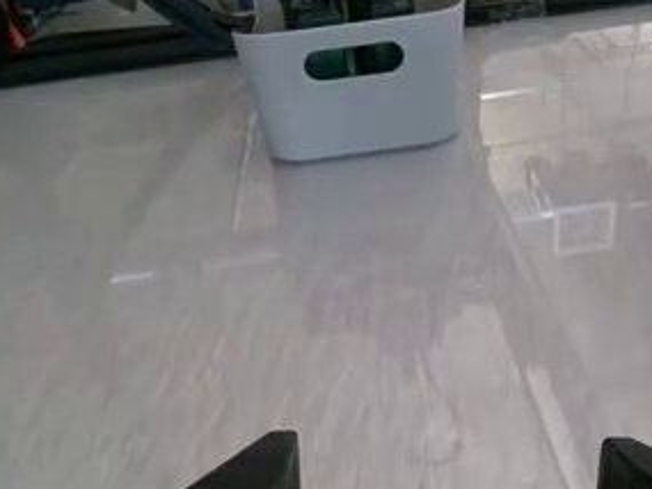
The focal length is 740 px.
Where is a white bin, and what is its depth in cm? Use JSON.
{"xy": [358, 115], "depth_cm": 46.8}
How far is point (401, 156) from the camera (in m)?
0.46
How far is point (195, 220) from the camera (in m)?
0.42
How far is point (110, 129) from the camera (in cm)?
55.3
